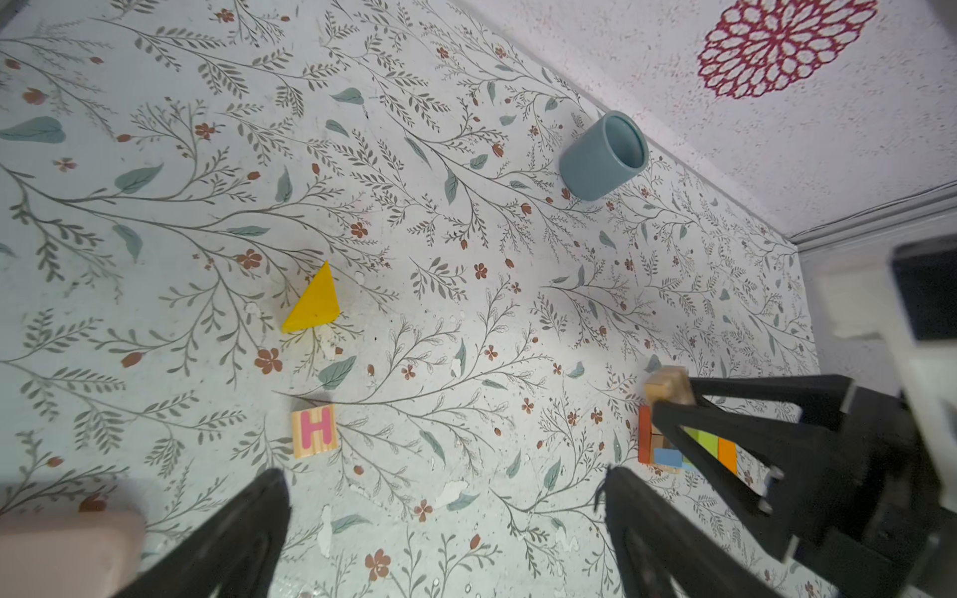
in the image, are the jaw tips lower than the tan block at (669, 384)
Yes.
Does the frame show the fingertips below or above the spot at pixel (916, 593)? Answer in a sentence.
The fingertips appear above the spot at pixel (916, 593) in the frame.
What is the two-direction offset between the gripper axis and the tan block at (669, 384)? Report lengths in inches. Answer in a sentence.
To center the tan block at (669, 384) on the tool axis, the gripper moves 5.5 inches right and 2.2 inches down.
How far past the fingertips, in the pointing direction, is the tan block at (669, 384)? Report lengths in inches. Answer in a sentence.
Along where the gripper points, the separation between its tips and the tan block at (669, 384) is 4.1 inches.
